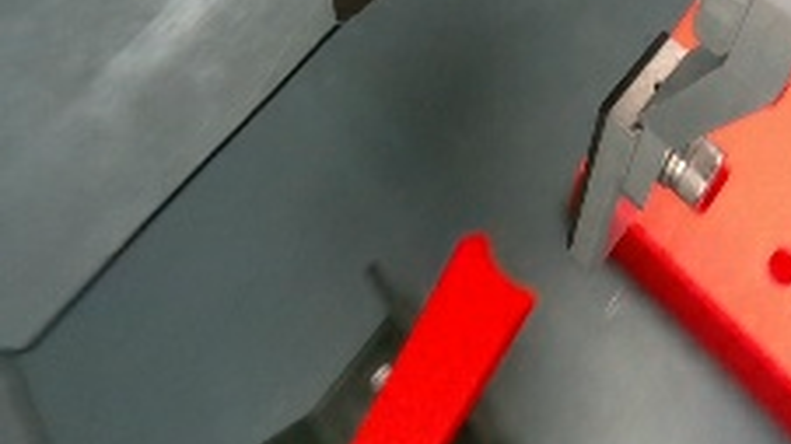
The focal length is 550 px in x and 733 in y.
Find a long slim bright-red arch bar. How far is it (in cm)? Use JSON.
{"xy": [474, 312], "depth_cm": 25.6}
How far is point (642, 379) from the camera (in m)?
0.336
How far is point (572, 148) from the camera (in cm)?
38.8
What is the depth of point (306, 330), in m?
0.372
